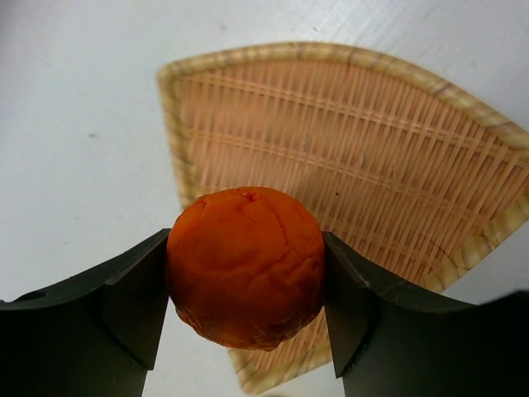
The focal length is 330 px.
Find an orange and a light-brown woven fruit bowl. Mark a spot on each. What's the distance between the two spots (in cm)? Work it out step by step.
Orange: pixel (245, 268), depth ≈ 11.0 cm
Light-brown woven fruit bowl: pixel (407, 167), depth ≈ 20.0 cm
Difference across the image ≈ 10.6 cm
Depth difference = 20.0 - 11.0 = 9.0 cm
Straight-line distance = sqrt(difference across the image^2 + depth difference^2) = sqrt(10.6^2 + 9.0^2) = 13.9 cm
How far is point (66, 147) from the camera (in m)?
0.298
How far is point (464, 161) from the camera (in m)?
0.178
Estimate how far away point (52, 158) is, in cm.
30.7
